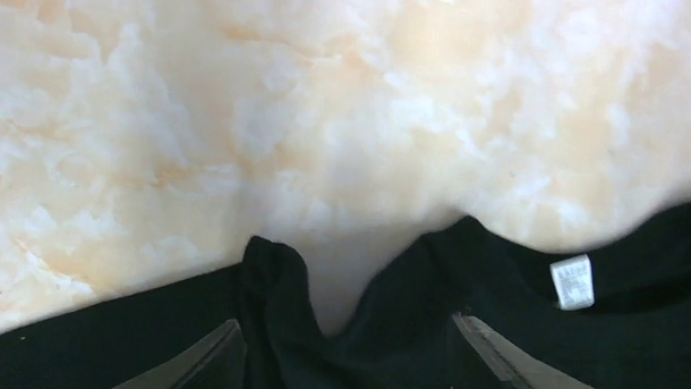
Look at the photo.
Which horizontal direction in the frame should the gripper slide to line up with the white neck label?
Right
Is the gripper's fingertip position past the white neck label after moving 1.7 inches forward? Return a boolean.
False
